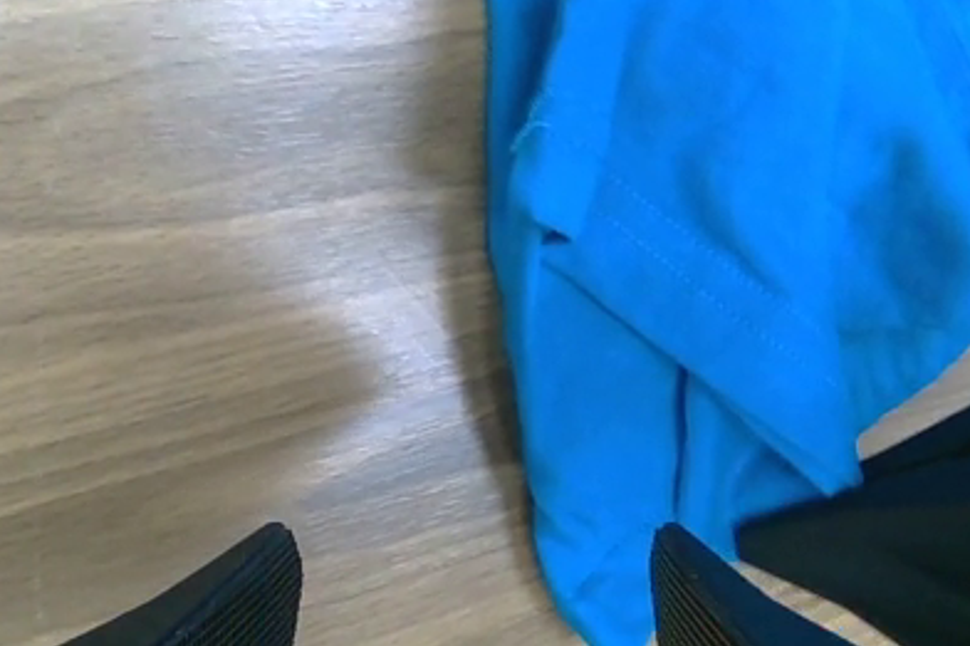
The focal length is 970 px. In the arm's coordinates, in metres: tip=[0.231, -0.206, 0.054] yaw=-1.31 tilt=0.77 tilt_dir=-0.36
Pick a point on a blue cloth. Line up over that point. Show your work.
Blue cloth: pixel (835, 80)
Where the gripper would land: (363, 454)
Offset right in the picture ~ 0.102 m
Offset up in the picture ~ 0.070 m
Picture right, in the arm's axes = (cos(yaw), sin(yaw)) = (cos(-1.31), sin(-1.31)) = (0.258, -0.966)
Picture up, in the arm's axes = (-sin(yaw), cos(yaw)) = (0.966, 0.258)
Move = offset right * picture right + offset up * picture up = 0.102 * (0.258, -0.966) + 0.070 * (0.966, 0.258) = (0.094, -0.080) m
Goal = tip + move = (0.231, -0.206) + (0.094, -0.080) = (0.325, -0.286) m
Length of the move = sqrt(0.094**2 + (-0.080)**2) = 0.123 m
Lined up before moving (within 0.02 m)? 0.123 >= 0.02, so no
